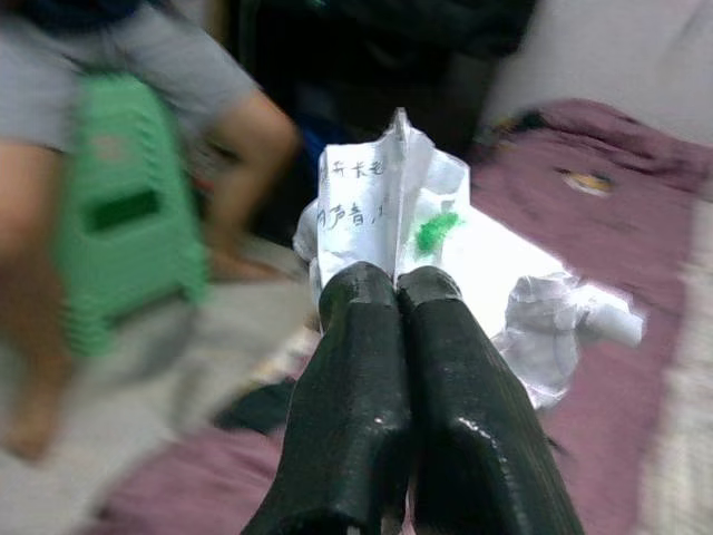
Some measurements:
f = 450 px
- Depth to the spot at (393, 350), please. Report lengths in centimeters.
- 6.7 centimeters
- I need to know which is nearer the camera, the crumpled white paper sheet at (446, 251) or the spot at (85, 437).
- the crumpled white paper sheet at (446, 251)
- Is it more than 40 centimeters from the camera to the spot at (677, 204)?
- yep
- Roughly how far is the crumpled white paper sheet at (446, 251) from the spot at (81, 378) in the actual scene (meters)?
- 1.063 meters
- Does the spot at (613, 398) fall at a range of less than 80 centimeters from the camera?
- yep
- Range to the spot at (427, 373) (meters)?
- 0.064 meters
